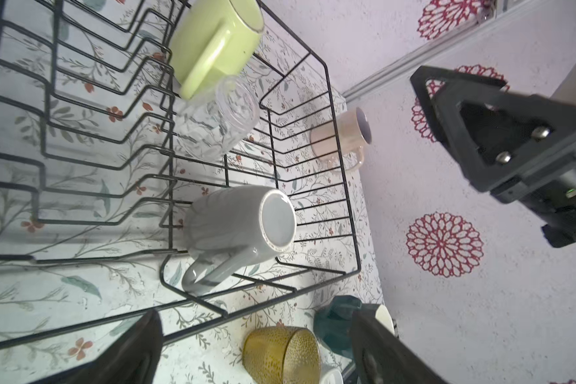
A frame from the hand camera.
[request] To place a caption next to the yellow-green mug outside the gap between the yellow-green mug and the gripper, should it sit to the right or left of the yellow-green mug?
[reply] left
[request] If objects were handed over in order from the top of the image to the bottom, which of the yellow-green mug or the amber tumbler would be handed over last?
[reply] the amber tumbler
